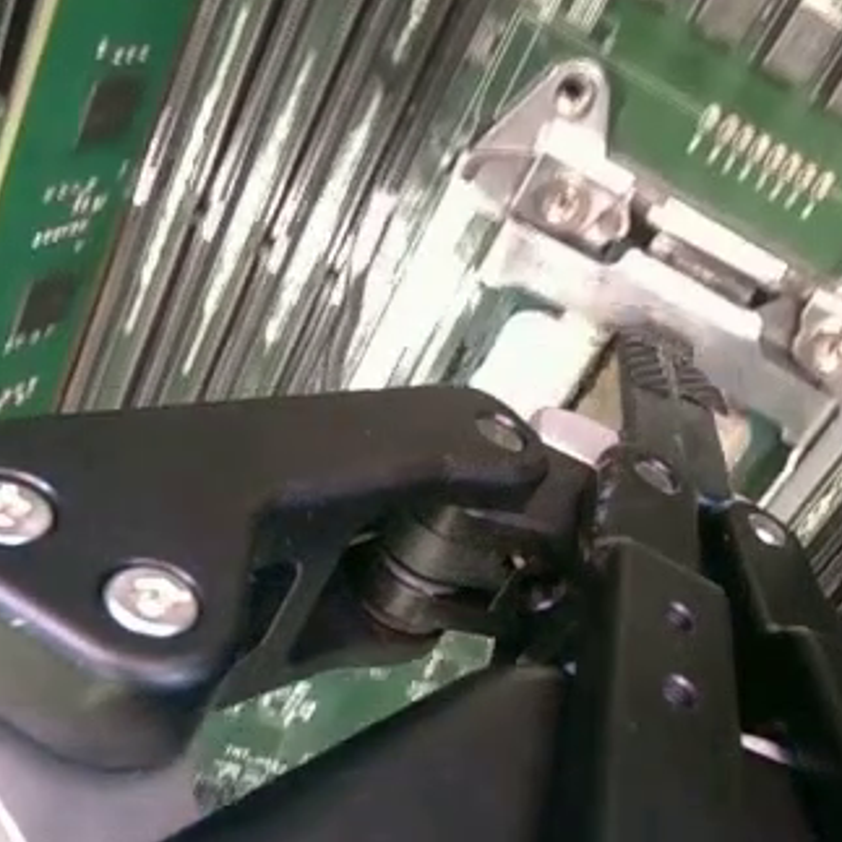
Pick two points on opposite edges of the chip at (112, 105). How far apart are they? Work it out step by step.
True size ~ 1.0 cm
Endpoints: (93, 145), (129, 73)
Apparent size = sqrt((129 - 93)**2 + (145 - 73)**2) = 80 px
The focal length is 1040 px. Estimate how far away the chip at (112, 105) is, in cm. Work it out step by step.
Depth = focal length * true size / apparent size = 1040 * 1.0 / 80 = 13.0 cm
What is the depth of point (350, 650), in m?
0.10
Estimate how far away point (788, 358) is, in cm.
16.1
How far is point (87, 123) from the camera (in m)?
0.13
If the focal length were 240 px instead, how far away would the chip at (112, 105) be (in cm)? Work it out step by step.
Depth = focal length * true size / apparent size = 240 * 1.0 / 80 = 3.0 cm
